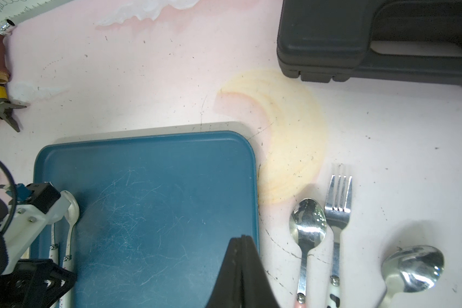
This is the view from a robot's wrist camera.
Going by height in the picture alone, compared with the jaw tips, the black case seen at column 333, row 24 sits higher.
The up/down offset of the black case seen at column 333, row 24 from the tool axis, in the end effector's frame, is 101 mm up.
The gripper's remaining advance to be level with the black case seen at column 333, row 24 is 105 mm.
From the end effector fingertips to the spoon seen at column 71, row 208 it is 319 mm.
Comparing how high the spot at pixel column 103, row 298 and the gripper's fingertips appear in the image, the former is lower.
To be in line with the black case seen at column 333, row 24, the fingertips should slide 72 mm right.
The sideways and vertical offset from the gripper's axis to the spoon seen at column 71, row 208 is 259 mm left and 120 mm down.
